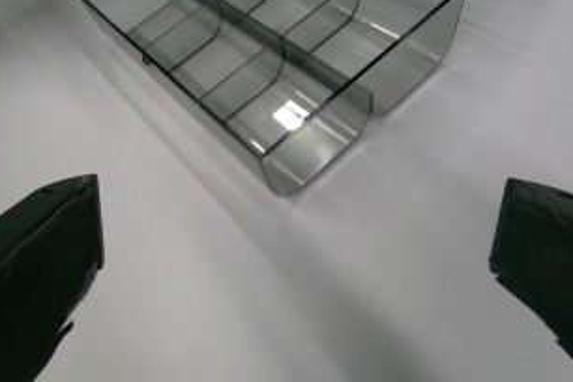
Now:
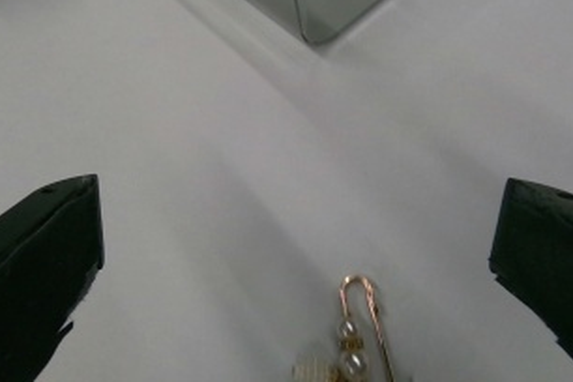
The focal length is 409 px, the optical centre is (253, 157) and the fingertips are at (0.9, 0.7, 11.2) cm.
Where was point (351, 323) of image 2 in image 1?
out of view
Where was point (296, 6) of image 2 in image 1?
[265, 176]
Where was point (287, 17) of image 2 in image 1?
[259, 176]
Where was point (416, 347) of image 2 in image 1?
out of view
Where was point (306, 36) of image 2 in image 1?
[276, 191]
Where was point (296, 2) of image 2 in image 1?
[265, 174]
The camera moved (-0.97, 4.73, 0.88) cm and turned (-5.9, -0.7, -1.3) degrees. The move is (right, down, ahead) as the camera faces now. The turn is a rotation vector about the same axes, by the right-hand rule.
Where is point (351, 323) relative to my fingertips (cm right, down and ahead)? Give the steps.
Same point in image 1: out of view, so can't triangulate
Depth ≈ 13.0 cm
Right of the camera = (x − centre x) × depth ÷ focal length = (351 − 253) × 13.0 ÷ 409 = 3.1 cm
Down from the camera = (y − centre y) × depth ÷ focal length = (323 − 157) × 13.0 ÷ 409 = 5.3 cm
From the fingertips = (right, down, depth) − fingertips = (3.1, 5.3, 13.0) − (0.9, 0.7, 11.2) = (2.2, 4.6, 1.8) cm
Between the fingers? no
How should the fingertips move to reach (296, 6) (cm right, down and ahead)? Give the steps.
Same point in image 1: (265, 176)
Lens distortion: small
Corrected for the turn = (265, 176) rotated by (5.9, 0.7, 1.3) degrees = (270, 134)
Shift in y = 134 − 6 = 128 px
Pixels from centre = 134 − 157 = -23 px
Depth = (focal length × move down − pixels from centre × move ahead) ÷ shift = (409 × 4.73 − (-23) × 0.88) ÷ 128 = (1934.57 − (-20.24)) ÷ 128 = 1954.81 ÷ 128 = 15.3 cm
Right of the camera = (x − centre x) × depth ÷ focal length = (296 − 253) × 15.3 ÷ 409 = 1.6 cm
Down from the camera = (y − centre y) × depth ÷ focal length = (6 − 157) × 15.3 ÷ 409 = -5.6 cm
From the fingertips = (right, down, depth) − fingertips = (1.6, -5.6, 15.3) − (0.9, 0.7, 11.2) = (0.7, -6.3, 4.1) cm
Between the fingers? no
